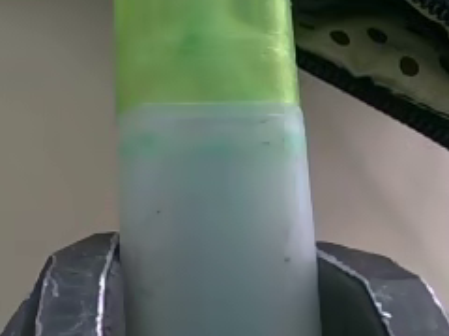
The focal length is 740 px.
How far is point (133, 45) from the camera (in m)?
0.094
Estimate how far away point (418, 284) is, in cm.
7.7
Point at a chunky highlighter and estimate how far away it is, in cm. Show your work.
Pixel: (212, 219)
Edge pixels: (122, 266), (315, 261)
Size in pixels = √((315 - 122)² + (266 - 261)²) = 193 px
Actual size ≈ 2.3 cm
Depth = focal length × actual size / size in pixels = 740 × 2.3 / 193 = 8.8 cm
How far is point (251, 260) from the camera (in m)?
0.085
